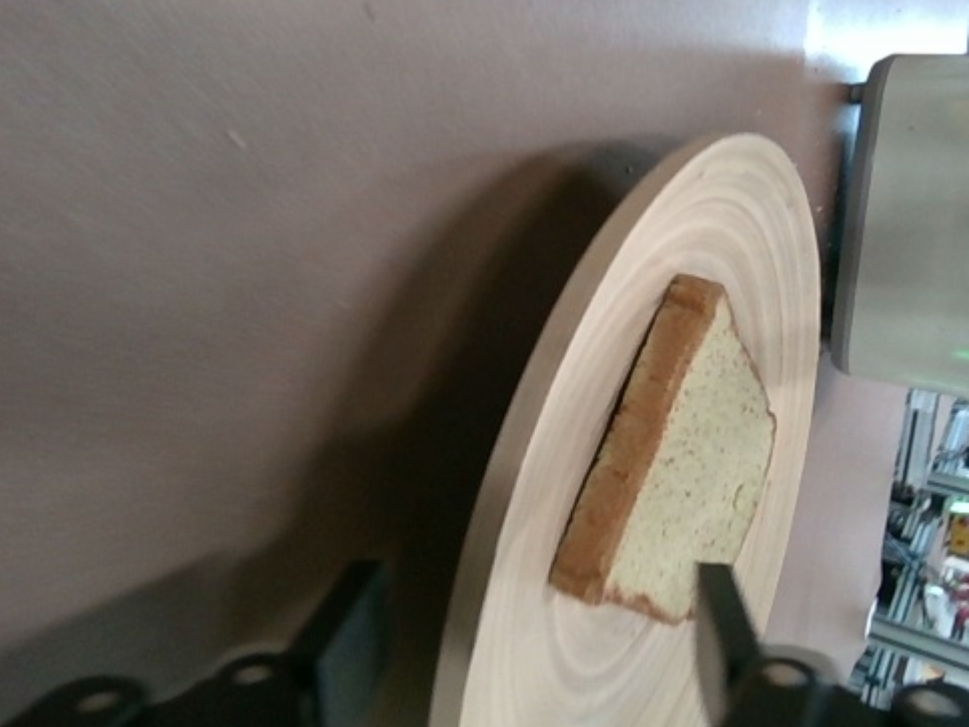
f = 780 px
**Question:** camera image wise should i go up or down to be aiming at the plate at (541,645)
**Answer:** down

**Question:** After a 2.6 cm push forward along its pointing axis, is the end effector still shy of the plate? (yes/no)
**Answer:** yes

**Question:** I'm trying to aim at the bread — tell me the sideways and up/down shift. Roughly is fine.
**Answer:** right: 4 cm and up: 2 cm

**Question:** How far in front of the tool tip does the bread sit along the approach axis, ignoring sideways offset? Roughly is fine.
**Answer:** ~9 cm

